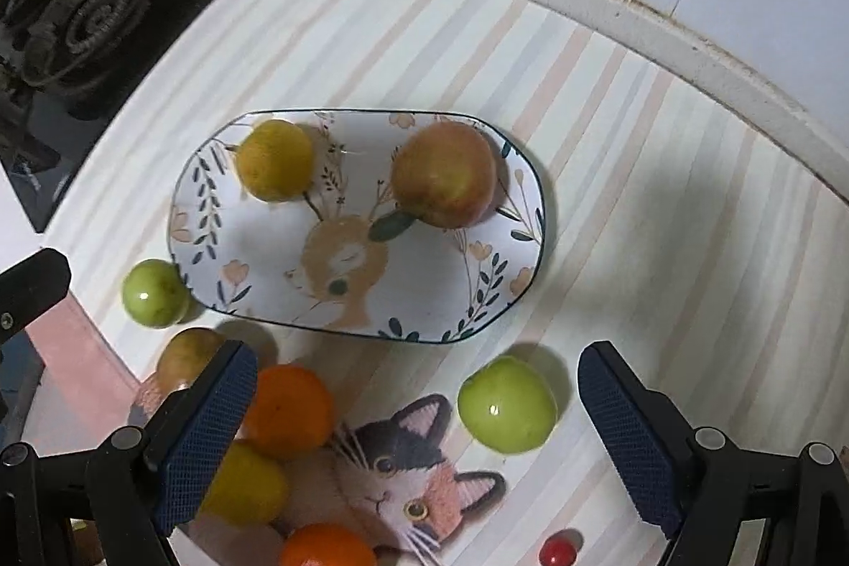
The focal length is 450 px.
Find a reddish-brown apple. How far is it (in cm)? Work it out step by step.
Position in the image: (445, 173)
Edge pixels: (392, 163), (499, 185)
Size in the image = √((499 - 392)² + (185 - 163)²) = 109 px
Physical size ≈ 6.7 cm
Distance = focal length × physical size / size in the image = 450 × 6.7 / 109 = 27.7 cm
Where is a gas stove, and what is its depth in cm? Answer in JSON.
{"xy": [82, 17], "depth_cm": 43.3}
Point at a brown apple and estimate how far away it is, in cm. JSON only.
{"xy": [187, 358], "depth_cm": 25.4}
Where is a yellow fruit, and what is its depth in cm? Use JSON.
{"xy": [274, 161], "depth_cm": 28.5}
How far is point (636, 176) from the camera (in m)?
0.311
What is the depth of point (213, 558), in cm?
25.9
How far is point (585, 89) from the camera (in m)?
0.336
